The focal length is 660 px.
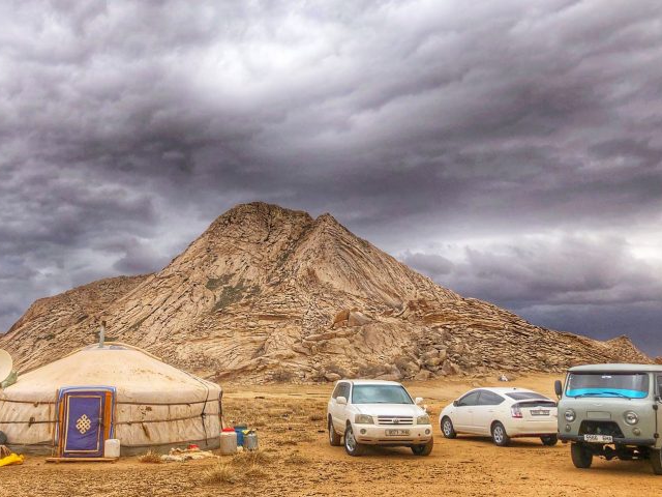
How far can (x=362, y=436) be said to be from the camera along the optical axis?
1685 centimetres

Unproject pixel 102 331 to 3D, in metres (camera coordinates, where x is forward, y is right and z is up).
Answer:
(21.88, -7.72, -2.83)

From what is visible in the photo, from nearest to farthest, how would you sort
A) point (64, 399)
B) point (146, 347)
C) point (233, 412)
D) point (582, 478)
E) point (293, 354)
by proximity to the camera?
point (582, 478) < point (64, 399) < point (233, 412) < point (293, 354) < point (146, 347)

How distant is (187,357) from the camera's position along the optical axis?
6482cm

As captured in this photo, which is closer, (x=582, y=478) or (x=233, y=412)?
(x=582, y=478)

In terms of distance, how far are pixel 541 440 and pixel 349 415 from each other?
6.92 m

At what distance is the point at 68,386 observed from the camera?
58.0 ft

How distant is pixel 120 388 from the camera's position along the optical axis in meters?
17.8

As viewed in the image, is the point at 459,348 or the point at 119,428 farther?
the point at 459,348

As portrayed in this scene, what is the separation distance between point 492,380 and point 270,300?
29.4 metres

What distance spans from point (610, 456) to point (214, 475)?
8415 mm

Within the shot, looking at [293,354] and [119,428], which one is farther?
[293,354]

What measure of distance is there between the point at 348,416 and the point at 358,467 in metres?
2.10

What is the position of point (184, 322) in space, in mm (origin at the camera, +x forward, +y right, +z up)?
(77387, -17396, -8830)

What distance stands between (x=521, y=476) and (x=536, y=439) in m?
8.07

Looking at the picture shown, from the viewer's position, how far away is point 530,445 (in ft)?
65.9

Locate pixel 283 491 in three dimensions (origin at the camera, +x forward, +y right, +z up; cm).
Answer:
(1278, -92, -472)

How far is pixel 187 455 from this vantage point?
1750 cm

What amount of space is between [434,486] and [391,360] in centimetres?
4436

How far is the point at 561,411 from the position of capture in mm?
14536

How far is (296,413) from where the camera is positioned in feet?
107

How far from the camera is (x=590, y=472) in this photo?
14.7 meters

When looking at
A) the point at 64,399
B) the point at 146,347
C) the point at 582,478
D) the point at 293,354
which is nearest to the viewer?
the point at 582,478
